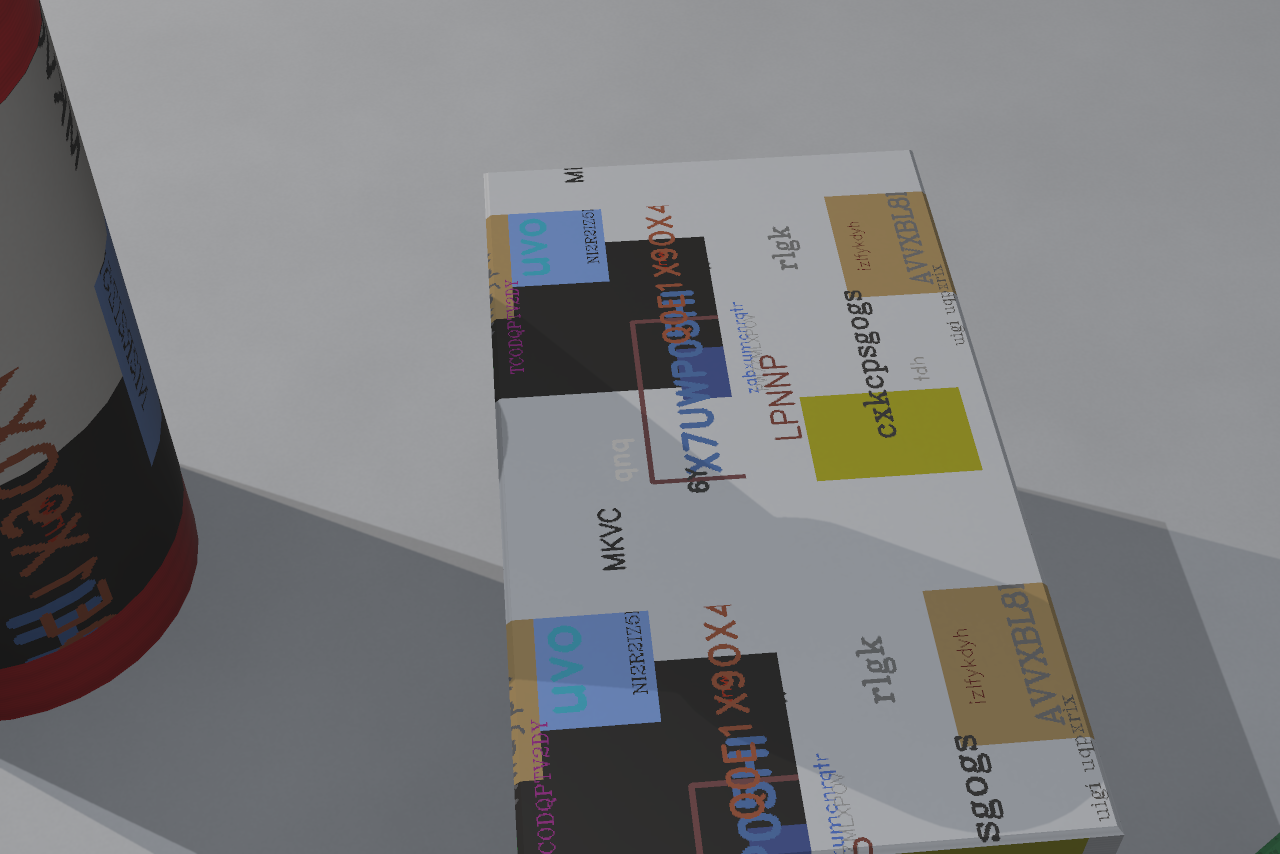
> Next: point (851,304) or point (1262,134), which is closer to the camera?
Going with point (851,304).
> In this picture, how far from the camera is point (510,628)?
Close to 21.8 cm.
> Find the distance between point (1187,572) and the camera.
32.0 cm from the camera.
